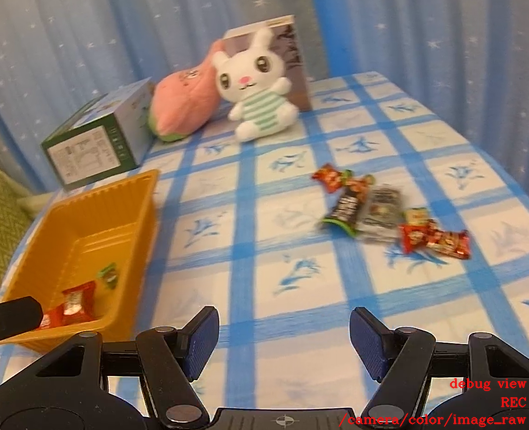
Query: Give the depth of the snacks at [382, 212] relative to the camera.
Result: 357 mm
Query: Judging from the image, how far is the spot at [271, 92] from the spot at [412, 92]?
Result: 429 mm
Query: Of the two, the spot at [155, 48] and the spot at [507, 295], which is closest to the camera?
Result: The spot at [507, 295]
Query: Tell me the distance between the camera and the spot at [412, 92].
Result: 774 mm
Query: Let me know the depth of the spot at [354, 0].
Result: 693 mm
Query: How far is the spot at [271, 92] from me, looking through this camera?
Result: 560 mm
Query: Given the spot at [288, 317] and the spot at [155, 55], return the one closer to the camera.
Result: The spot at [288, 317]
